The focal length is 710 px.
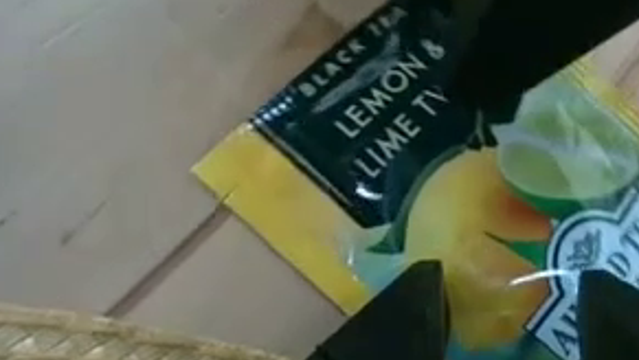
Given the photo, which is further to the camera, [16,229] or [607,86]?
[607,86]

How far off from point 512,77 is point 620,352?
4.0 centimetres

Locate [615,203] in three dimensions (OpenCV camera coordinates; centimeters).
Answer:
(4.5, 0.4, 10.3)

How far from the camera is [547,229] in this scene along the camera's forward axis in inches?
4.00

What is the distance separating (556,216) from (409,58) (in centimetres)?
3.3

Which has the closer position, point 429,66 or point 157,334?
point 157,334

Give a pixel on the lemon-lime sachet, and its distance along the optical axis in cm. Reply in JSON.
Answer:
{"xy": [488, 220], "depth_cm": 10.1}

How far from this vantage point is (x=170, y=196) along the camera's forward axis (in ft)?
0.31

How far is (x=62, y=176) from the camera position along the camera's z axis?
92mm

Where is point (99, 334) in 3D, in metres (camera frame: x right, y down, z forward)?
(-0.024, 0.017, 0.086)

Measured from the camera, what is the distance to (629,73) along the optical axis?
11.7cm

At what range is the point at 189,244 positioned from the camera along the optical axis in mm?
92

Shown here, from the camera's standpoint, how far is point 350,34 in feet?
0.35

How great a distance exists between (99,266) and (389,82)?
1.83 inches

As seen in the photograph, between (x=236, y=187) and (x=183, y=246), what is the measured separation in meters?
0.01

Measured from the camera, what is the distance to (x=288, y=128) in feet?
0.33

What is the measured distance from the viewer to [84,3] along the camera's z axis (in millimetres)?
103
